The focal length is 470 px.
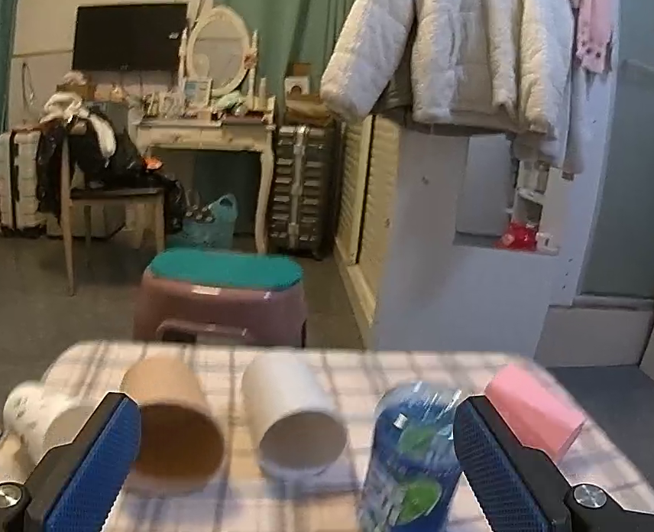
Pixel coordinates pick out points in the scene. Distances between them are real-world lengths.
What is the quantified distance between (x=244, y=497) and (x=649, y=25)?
189.7 cm

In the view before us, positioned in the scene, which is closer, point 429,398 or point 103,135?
point 429,398

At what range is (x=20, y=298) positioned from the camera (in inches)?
66.92

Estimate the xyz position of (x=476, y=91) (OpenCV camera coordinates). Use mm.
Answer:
(384, -442, 1097)

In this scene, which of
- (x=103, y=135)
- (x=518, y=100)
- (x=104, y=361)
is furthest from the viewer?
(x=103, y=135)

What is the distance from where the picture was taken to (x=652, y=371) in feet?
5.124

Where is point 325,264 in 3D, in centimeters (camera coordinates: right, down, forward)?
(-0.6, -1.0, 256.6)

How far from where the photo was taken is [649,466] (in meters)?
1.071

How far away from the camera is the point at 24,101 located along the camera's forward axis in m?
2.564

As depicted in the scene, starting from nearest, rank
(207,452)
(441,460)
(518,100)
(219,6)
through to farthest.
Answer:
(441,460)
(207,452)
(518,100)
(219,6)

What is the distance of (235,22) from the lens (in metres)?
2.459

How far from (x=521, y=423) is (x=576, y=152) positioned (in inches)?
46.19

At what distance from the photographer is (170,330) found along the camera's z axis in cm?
85.7

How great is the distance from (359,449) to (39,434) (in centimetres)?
26.6

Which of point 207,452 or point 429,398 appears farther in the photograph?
point 207,452

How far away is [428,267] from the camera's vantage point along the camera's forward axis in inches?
55.96

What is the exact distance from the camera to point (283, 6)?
2.510 m

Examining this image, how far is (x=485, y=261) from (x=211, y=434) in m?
1.252

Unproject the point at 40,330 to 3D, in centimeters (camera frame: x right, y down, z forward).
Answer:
(-105.4, 23.6, 149.4)

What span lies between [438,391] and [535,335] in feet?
4.703

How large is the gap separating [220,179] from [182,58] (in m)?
0.784

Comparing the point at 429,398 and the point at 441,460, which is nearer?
the point at 441,460

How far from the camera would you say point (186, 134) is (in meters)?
2.330
